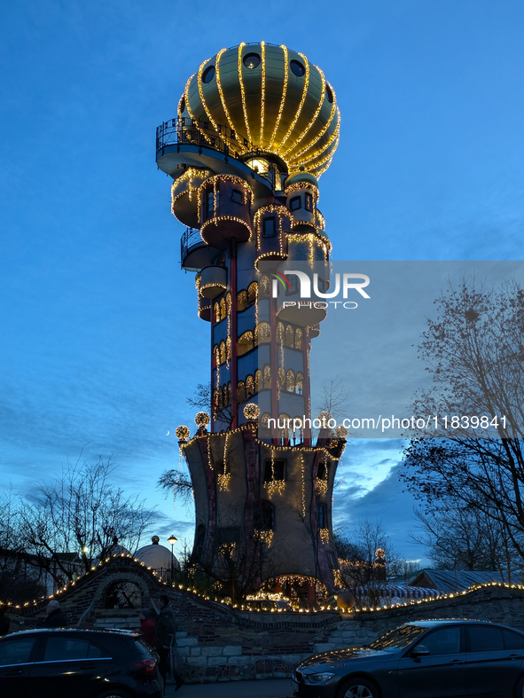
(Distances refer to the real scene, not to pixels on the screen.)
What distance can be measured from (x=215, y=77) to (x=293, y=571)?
31999 mm

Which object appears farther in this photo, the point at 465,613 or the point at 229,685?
the point at 465,613

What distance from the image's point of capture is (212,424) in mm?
40469

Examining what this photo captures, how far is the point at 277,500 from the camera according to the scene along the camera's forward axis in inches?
1284

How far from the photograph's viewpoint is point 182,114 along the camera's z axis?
4444cm

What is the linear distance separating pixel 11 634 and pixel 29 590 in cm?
3678

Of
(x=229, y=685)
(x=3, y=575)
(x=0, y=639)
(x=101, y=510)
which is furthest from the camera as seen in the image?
(x=3, y=575)

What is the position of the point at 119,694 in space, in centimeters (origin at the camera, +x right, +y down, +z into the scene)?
(-198, 478, 844)

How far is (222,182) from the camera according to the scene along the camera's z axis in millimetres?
38406

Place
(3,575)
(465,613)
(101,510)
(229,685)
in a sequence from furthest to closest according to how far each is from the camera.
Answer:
(3,575) > (101,510) > (465,613) > (229,685)

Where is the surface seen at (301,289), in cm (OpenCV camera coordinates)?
(247, -377, 3859)

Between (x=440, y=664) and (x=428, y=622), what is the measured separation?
851 millimetres

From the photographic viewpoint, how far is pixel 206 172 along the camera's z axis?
4034 centimetres

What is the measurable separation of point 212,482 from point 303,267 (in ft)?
46.9

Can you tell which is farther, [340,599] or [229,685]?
[340,599]

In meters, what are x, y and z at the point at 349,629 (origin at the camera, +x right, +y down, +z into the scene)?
(2.07, 6.61, 14.34)

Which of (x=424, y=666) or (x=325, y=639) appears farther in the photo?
(x=325, y=639)

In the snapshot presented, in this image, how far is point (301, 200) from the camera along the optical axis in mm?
39750

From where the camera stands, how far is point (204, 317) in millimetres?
43750

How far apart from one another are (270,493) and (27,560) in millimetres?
12605

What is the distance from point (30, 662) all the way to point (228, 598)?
1315cm

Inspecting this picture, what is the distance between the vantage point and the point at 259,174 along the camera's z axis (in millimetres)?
41344

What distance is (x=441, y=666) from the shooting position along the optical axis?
9031 millimetres
